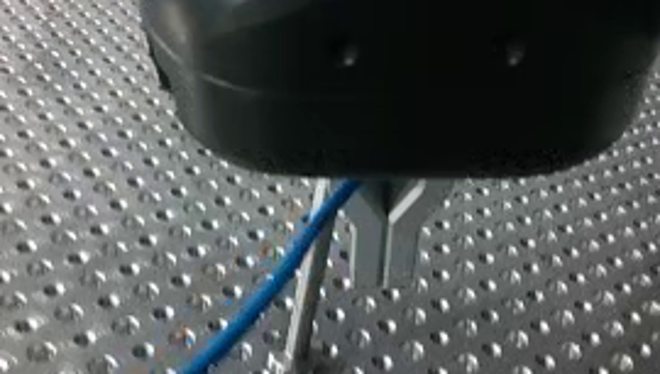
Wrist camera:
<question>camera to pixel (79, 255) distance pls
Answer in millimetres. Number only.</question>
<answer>283</answer>
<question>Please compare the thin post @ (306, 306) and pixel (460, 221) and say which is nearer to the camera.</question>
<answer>thin post @ (306, 306)</answer>
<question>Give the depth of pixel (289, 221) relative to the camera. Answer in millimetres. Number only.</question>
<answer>326</answer>
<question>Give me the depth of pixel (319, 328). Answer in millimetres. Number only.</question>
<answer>268</answer>
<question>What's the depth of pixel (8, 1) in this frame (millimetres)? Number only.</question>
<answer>492</answer>
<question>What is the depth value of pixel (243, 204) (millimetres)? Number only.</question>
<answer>332</answer>
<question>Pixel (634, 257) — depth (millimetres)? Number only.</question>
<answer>351</answer>
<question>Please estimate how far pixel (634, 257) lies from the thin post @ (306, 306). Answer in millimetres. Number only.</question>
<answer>191</answer>
